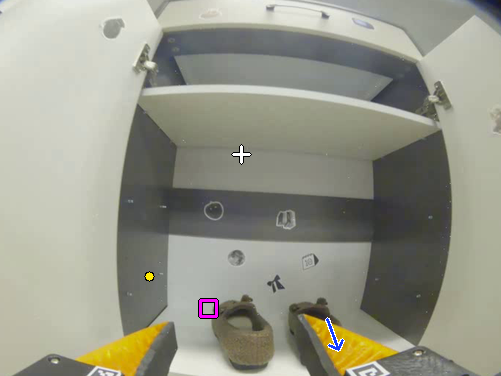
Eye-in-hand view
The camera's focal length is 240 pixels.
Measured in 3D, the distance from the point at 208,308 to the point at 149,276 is 174 millimeters.
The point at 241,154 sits 511 millimeters from the camera.
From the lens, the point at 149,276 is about 366 millimeters away.
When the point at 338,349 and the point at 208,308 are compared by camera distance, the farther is the point at 208,308.
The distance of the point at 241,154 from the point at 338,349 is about 462 millimeters.
